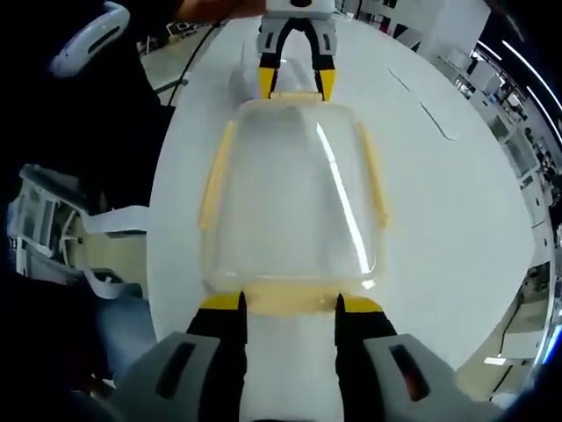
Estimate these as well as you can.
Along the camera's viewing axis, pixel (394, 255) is 7.6 inches out.
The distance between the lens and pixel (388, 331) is 2.4 inches.
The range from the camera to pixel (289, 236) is 7.2 inches.
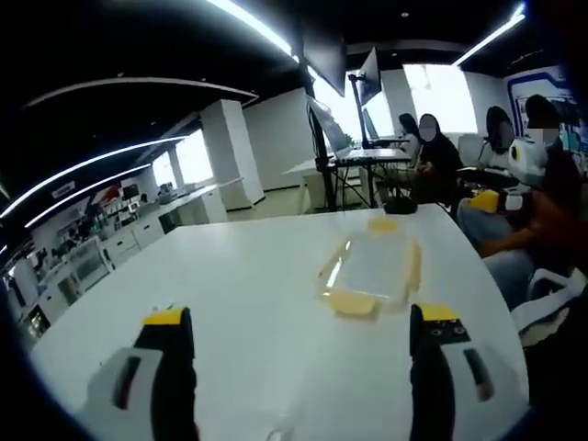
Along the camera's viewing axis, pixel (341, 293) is 10.6 inches out.
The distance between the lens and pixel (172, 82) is 78.1 inches.
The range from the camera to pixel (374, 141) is 49.0 inches.
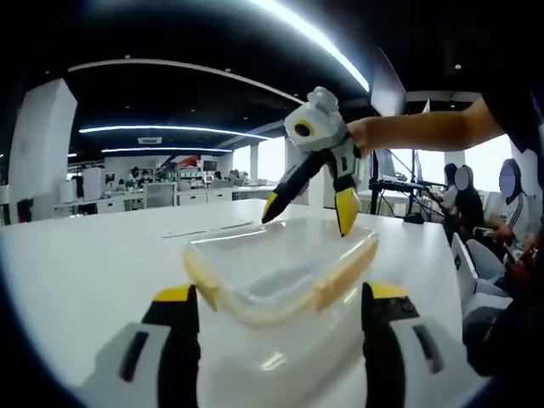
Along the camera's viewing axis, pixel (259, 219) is 25.7 inches out.
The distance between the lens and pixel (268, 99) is 140.1 inches.
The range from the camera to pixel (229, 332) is 5.3 inches.
